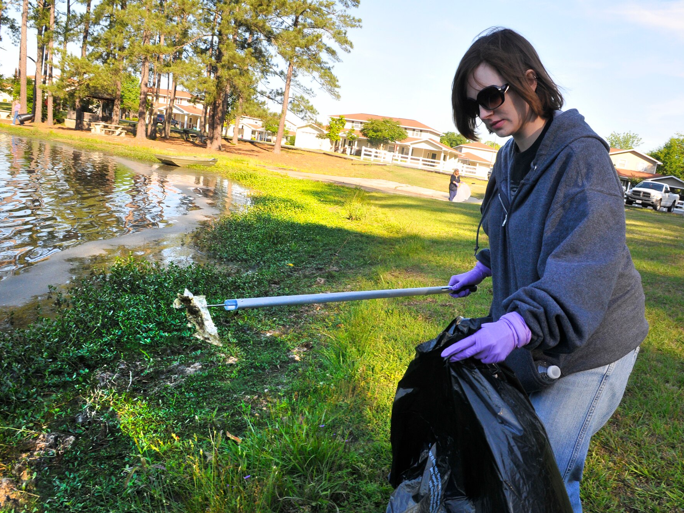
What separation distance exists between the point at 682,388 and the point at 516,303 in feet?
10.5

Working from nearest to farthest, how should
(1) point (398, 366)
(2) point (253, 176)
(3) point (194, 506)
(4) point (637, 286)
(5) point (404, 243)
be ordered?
(4) point (637, 286) < (3) point (194, 506) < (1) point (398, 366) < (5) point (404, 243) < (2) point (253, 176)

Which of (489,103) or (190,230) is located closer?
(489,103)

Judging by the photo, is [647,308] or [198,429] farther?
[647,308]

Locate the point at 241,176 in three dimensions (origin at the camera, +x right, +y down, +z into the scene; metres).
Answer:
(-4.12, -3.30, 21.00)

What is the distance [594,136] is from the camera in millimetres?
1588

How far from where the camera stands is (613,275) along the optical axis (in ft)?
4.82

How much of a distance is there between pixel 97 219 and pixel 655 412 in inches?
380

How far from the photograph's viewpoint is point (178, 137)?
42.8 m

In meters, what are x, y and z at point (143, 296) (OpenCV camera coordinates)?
(-1.94, 0.39, 5.00)

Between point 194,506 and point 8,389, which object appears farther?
point 8,389

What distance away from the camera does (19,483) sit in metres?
2.62

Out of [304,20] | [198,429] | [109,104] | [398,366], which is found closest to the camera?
[198,429]

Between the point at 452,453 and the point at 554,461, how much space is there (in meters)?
0.32

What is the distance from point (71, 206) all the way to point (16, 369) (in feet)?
27.4

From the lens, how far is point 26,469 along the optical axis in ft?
8.91

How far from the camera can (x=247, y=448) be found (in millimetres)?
2612

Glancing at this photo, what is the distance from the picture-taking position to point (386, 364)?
12.7 ft

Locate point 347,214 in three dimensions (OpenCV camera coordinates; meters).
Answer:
(0.14, -1.06, 12.91)

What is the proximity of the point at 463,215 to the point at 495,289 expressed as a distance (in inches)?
583

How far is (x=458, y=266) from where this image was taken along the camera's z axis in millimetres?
7569

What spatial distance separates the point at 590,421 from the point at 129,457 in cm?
238

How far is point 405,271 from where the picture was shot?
7123 millimetres
